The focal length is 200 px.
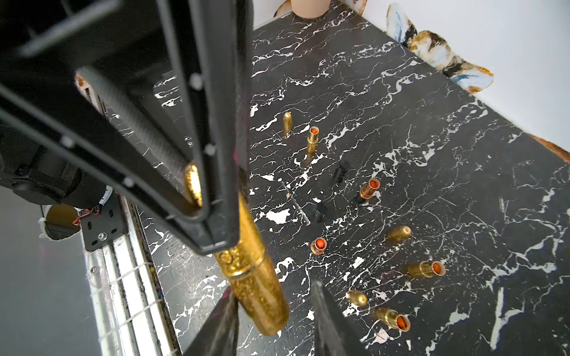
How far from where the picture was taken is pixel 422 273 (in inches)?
10.74

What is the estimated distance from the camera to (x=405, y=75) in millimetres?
460

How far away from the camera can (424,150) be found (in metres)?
0.383

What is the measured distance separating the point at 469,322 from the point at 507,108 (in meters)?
0.404

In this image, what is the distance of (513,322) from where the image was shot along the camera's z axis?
273mm

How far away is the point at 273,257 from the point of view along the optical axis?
326 millimetres

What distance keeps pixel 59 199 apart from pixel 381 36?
29.36 inches

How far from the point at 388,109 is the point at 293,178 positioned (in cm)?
25.3

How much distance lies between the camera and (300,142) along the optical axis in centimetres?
40.9

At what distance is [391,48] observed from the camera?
499 mm

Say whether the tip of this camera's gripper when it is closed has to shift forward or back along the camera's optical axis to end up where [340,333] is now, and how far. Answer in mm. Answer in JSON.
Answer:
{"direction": "back", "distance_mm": 31}

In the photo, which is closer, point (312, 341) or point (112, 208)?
point (312, 341)

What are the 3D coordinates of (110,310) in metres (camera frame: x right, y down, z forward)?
(-0.259, 0.190, 0.312)

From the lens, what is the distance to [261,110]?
1.473 ft

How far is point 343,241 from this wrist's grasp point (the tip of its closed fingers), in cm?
26.1

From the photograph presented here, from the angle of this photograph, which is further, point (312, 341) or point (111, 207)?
point (111, 207)

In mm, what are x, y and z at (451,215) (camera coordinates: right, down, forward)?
(292, 56, 334)

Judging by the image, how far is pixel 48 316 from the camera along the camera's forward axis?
31.4 cm

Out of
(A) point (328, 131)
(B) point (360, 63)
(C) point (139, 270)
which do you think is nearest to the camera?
(C) point (139, 270)

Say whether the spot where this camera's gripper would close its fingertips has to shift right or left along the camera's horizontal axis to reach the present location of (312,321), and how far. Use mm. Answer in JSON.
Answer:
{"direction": "right", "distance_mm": 52}

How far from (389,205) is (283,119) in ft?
0.858

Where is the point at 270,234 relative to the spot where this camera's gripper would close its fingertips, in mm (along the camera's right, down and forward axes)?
(-10, 36, 245)

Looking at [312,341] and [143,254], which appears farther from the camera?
[143,254]

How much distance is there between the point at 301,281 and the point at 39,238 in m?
0.474

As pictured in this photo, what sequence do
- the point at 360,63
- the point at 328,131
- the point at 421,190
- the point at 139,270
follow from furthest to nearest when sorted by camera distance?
the point at 360,63, the point at 328,131, the point at 421,190, the point at 139,270

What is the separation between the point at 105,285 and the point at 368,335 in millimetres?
412

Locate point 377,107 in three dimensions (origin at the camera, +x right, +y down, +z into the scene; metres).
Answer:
(0.218, -0.145, 0.431)
